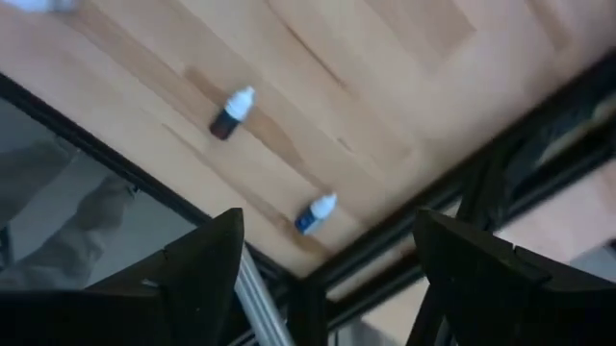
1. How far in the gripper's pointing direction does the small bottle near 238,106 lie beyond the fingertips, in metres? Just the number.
0.147
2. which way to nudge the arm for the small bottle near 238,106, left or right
left
